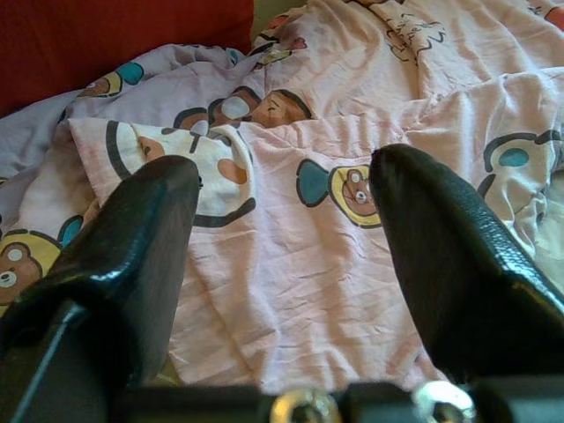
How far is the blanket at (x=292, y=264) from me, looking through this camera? roughly 333 mm
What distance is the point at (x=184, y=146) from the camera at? roughly 333 mm
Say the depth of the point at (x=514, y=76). roughly 413 mm
